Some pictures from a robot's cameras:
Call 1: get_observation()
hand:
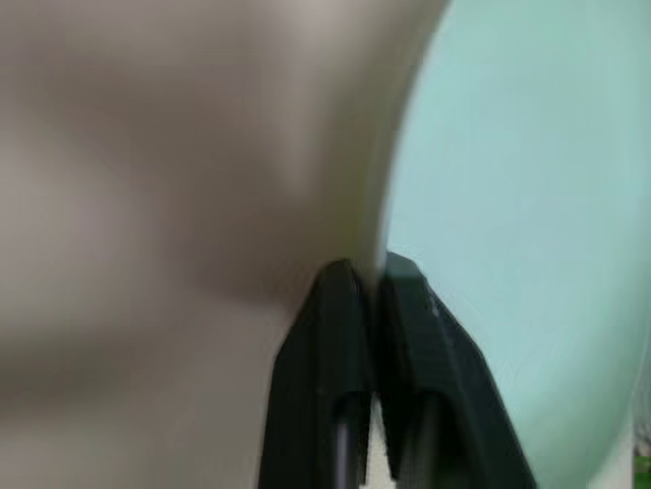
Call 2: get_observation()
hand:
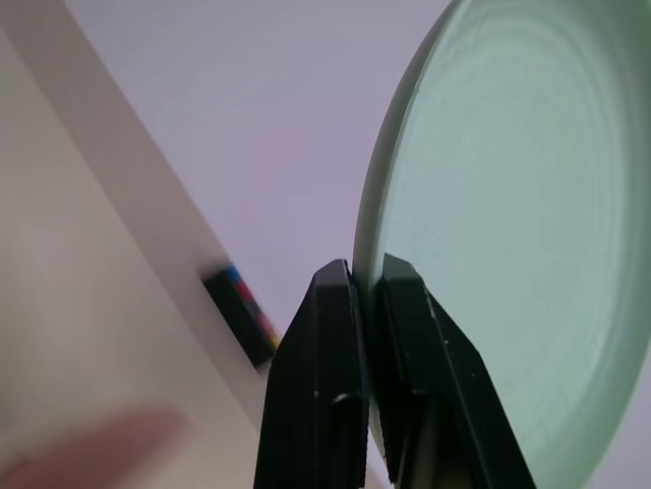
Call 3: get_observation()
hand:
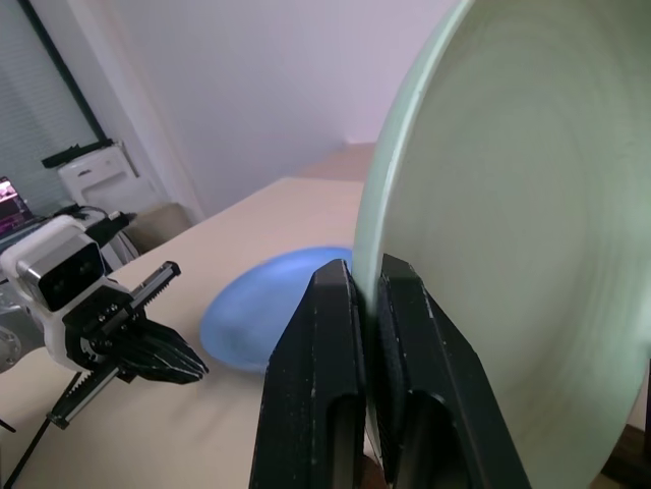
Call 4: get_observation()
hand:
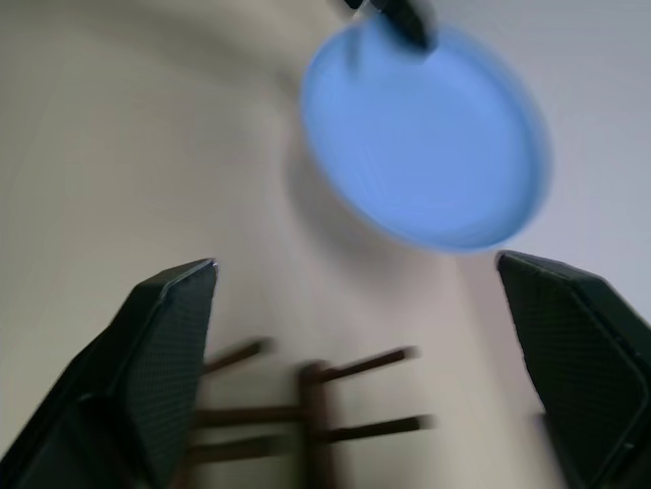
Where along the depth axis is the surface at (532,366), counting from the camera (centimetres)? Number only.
8.9

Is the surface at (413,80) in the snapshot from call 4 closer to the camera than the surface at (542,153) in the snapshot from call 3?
no

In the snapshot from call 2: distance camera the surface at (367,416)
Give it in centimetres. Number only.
6.3

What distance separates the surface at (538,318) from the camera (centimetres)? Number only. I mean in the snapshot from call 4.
8.5

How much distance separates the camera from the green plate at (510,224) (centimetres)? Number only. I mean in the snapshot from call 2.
14.0

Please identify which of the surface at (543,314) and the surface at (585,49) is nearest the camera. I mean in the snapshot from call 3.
surface at (585,49)

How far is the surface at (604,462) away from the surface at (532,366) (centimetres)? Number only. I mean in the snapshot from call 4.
2.5

